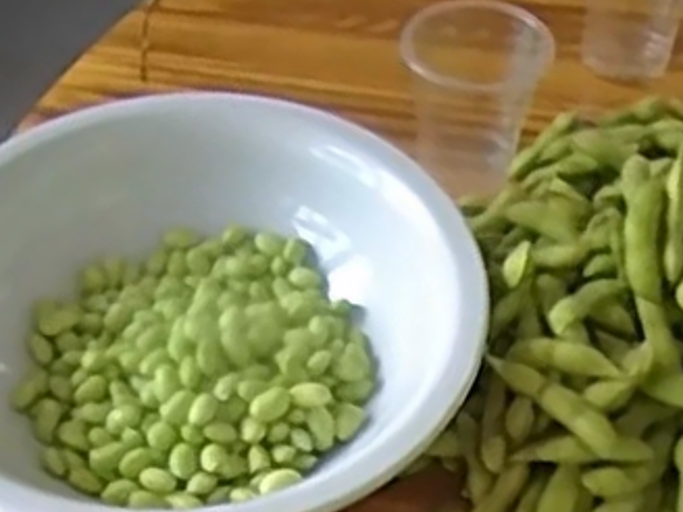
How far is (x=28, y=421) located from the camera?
1.561 feet

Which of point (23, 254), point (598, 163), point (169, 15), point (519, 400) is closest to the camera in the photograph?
point (519, 400)

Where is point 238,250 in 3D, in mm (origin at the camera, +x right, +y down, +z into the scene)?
(-45, -2, 542)

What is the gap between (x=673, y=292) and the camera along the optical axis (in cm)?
48.0

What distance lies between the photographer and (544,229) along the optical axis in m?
0.523

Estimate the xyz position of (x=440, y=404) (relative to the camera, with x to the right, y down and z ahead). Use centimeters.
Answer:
(3.4, 5.1, 43.1)

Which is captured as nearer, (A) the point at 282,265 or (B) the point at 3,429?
(B) the point at 3,429

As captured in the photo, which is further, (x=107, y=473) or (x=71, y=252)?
(x=71, y=252)

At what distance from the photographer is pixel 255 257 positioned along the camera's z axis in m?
0.540

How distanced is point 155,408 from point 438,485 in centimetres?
11.2

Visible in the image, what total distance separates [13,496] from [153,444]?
68mm

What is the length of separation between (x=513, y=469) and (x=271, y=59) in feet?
1.049

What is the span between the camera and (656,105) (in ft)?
2.069

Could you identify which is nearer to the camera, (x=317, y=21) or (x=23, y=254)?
(x=23, y=254)

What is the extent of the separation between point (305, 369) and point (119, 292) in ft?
0.329

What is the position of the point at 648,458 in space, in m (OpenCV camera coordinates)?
(0.108, 0.072, 0.449)

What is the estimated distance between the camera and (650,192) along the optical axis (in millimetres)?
494

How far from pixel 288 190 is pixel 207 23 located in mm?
198

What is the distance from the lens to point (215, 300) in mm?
510

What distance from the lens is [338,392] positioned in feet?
1.581

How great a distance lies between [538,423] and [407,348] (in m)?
0.056

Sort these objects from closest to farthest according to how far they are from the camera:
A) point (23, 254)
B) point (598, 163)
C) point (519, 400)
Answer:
point (519, 400) → point (23, 254) → point (598, 163)

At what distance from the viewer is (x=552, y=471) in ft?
1.491
